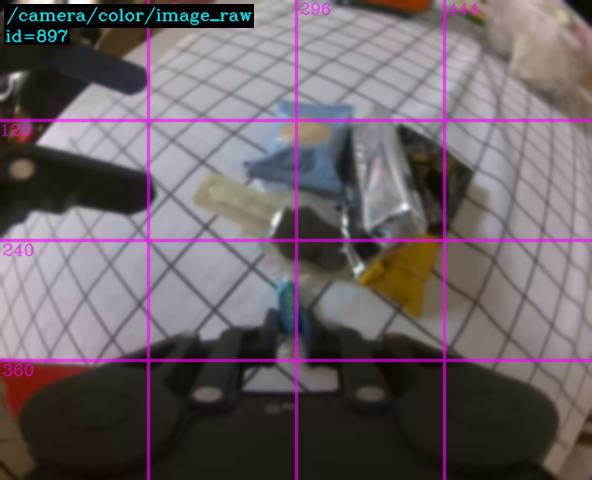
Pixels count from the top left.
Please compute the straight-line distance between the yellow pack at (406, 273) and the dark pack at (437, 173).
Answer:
7.4 cm
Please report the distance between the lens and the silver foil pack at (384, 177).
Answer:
14.3 cm
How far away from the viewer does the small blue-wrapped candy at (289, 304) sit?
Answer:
13.9 cm
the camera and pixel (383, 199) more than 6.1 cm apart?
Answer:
yes
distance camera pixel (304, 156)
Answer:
16.8 cm
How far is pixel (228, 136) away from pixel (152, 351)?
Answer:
19.9 cm
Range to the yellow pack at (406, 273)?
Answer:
15.9 cm
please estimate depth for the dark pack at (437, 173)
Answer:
16.5 cm
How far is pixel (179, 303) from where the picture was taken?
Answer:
17.8 cm
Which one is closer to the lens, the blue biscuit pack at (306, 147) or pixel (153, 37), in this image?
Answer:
the blue biscuit pack at (306, 147)
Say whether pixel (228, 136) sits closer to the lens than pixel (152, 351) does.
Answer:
no
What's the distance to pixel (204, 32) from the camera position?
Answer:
29.8 cm
